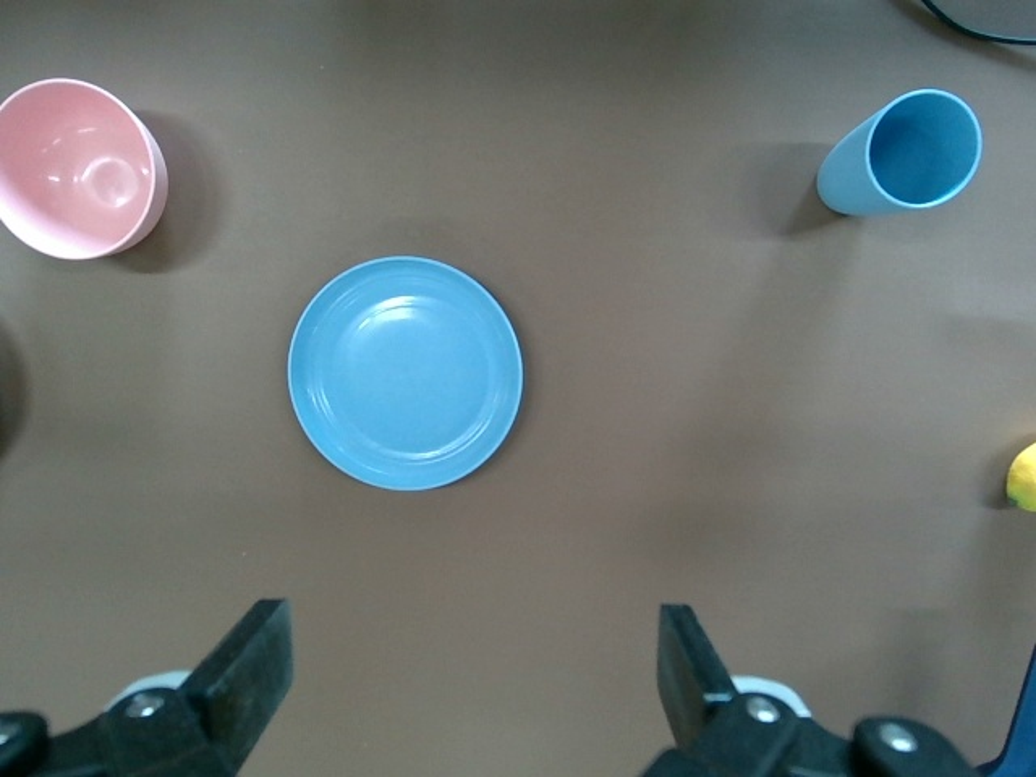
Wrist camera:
The estimated width of the blue plate at [405, 356] is 7.9 inches.
From the lens, the pink bowl at [84, 182] is about 20.7 inches away.
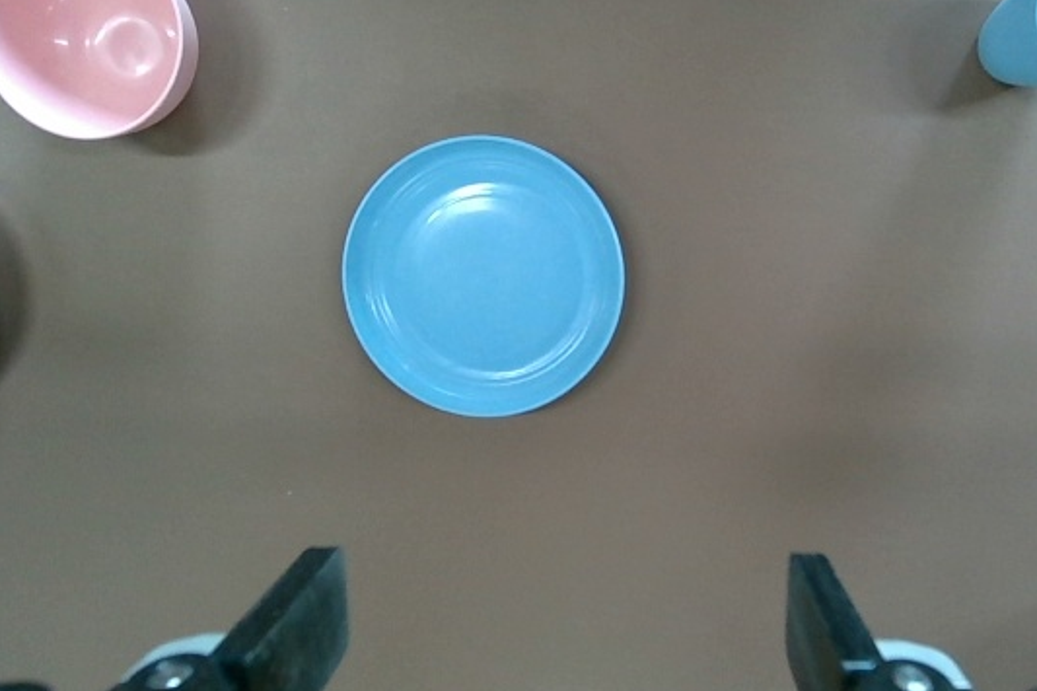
From the lens, the pink bowl at [98, 41] is about 20.7 inches away.
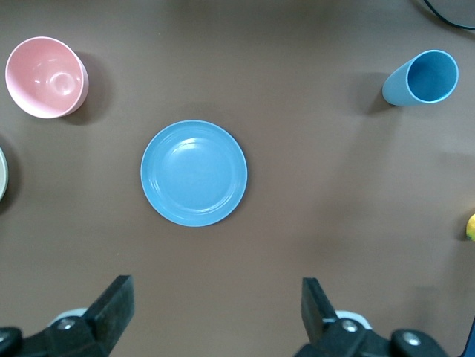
From the lens, the pink bowl at [47, 79] is about 20.9 inches away.
